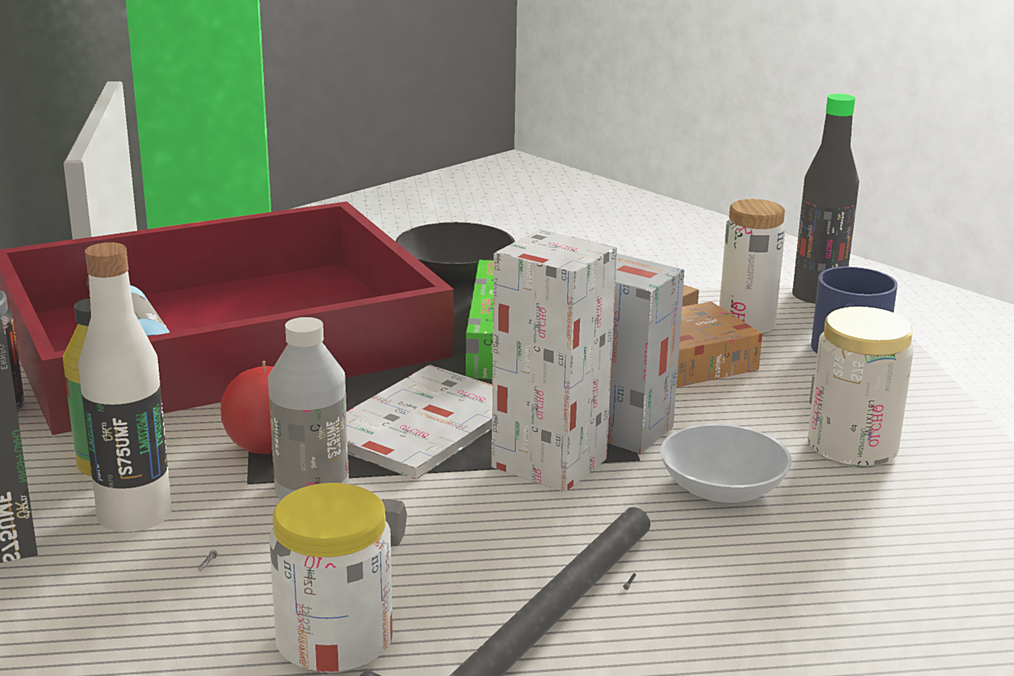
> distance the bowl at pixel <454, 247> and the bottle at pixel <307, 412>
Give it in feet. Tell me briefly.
Estimated: 2.0 feet.
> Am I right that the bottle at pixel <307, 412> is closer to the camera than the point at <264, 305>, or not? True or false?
True.
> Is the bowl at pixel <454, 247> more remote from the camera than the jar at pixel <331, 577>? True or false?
True.
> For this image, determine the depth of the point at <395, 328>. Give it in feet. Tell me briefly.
It's 4.6 feet away.
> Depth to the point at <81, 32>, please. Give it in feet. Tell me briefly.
12.3 feet.
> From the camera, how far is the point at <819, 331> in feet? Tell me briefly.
Depth: 4.7 feet.
